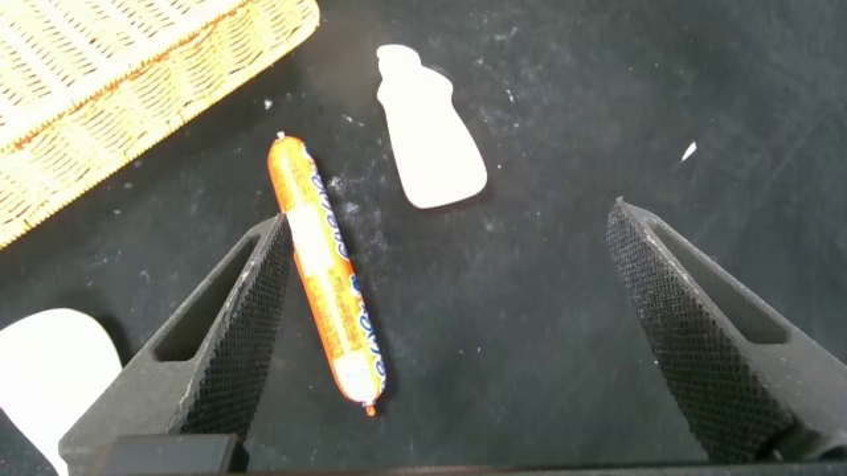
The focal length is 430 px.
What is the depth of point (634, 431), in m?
0.263
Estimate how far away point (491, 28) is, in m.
0.340
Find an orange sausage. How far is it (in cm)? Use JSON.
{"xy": [327, 270], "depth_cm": 24.2}
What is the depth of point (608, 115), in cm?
33.1
